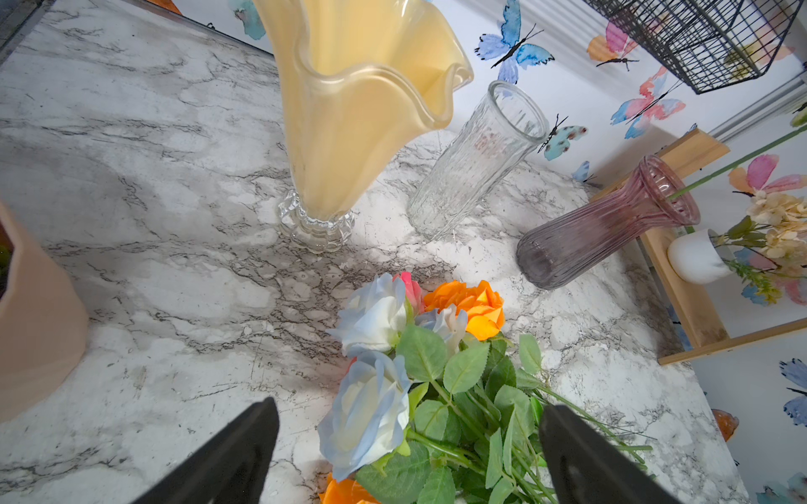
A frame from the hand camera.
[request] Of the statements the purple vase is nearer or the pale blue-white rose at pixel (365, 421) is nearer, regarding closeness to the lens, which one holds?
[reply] the pale blue-white rose is nearer
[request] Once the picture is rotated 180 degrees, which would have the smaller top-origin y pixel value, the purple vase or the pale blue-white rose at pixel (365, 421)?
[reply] the pale blue-white rose
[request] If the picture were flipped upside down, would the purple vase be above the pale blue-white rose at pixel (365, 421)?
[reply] no
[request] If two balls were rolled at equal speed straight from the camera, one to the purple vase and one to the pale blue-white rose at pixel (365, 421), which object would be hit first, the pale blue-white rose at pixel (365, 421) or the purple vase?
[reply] the pale blue-white rose
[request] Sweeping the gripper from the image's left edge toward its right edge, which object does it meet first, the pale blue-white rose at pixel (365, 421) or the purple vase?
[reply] the pale blue-white rose
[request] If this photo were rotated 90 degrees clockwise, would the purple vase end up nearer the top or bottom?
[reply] bottom
